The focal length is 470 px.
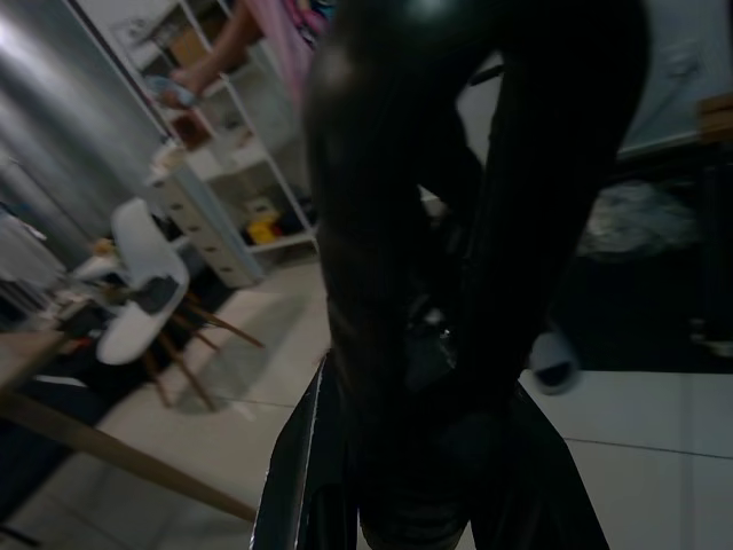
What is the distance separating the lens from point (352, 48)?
0.05m

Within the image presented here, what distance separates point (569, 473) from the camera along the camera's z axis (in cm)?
6.7

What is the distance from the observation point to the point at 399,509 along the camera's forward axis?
0.07m

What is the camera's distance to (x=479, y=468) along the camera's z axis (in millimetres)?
70

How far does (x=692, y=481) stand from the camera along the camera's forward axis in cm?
81.7

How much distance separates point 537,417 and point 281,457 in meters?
0.04

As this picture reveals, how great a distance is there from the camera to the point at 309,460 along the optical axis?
0.219 feet

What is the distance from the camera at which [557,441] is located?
0.241ft

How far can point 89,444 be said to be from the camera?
0.99 metres

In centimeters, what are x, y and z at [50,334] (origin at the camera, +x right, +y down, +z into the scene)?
(-63.7, 12.9, 92.2)

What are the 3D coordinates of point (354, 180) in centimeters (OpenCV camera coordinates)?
(-0.2, -1.1, 5.7)

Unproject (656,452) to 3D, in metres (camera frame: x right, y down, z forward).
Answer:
(0.548, 0.344, 0.865)

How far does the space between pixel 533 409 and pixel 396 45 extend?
0.06 meters

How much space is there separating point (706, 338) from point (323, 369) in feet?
3.81

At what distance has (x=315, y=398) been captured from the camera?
7.4 cm
